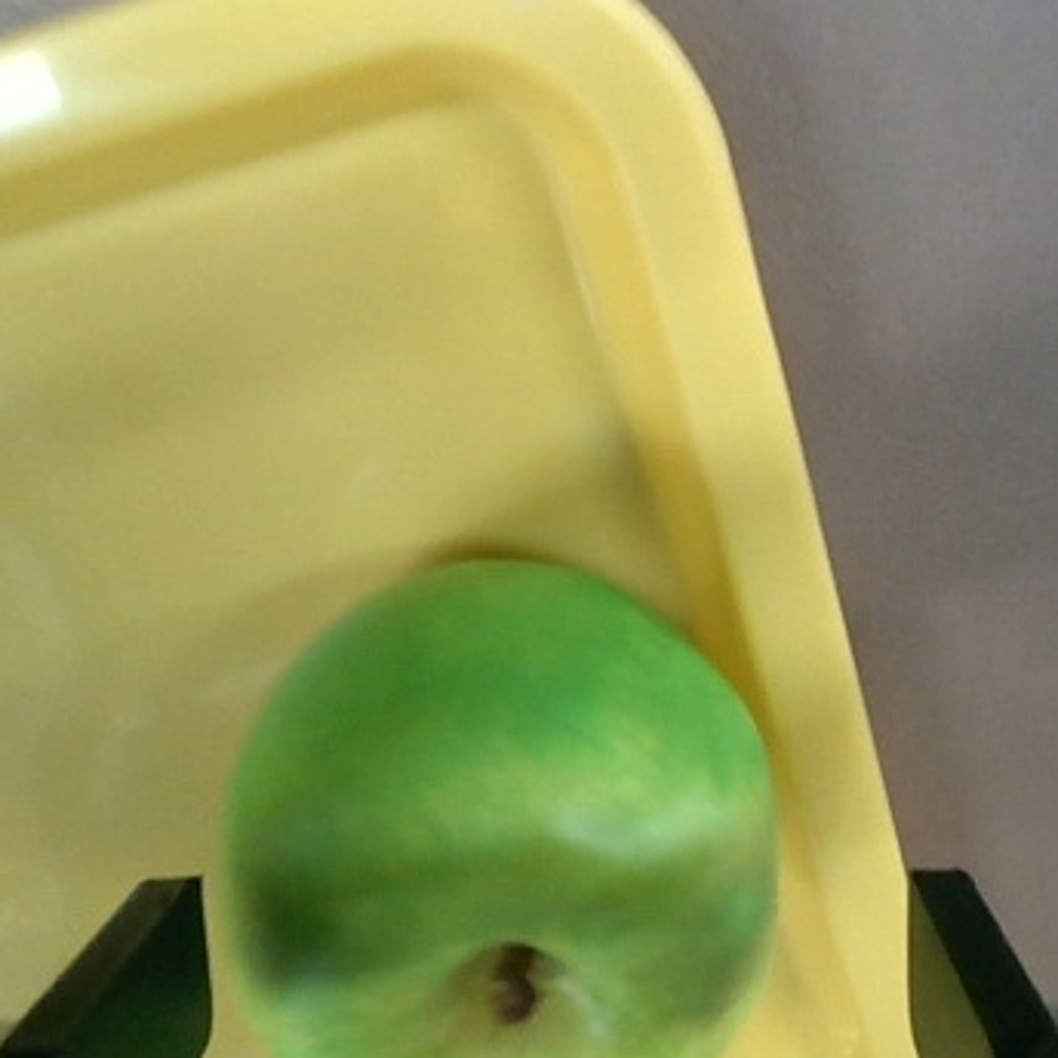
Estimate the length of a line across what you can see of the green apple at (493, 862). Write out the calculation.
Actual span ≈ 7.3 cm
Endpoints: (222, 862), (776, 862)
Span in the image = 776 - 222 = 554 px
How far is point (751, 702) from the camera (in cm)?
18.9
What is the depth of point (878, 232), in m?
0.183
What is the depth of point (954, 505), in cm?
20.3
